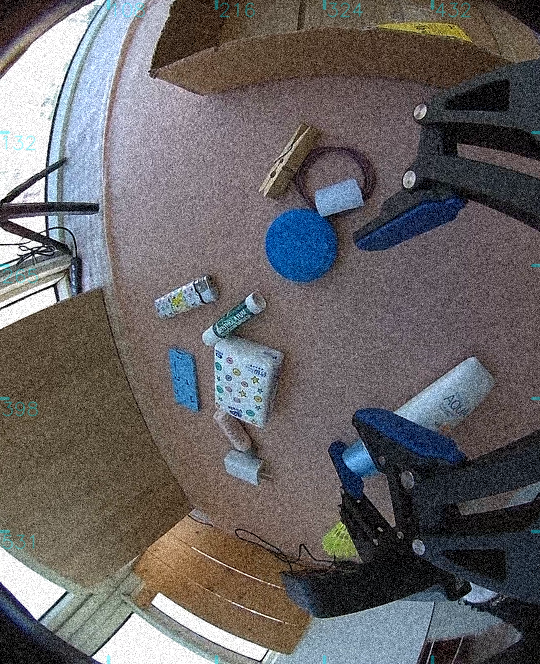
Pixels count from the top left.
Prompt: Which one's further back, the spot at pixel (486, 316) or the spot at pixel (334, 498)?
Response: The spot at pixel (334, 498) is the more distant one.

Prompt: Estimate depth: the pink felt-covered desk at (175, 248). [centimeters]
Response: 21.4 centimetres or so.

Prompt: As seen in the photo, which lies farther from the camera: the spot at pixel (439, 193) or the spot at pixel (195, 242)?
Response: The spot at pixel (195, 242).

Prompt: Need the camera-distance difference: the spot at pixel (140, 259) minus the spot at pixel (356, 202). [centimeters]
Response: I'd say 10.0 centimetres.

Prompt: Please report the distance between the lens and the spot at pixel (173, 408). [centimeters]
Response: Depth: 31.8 centimetres.

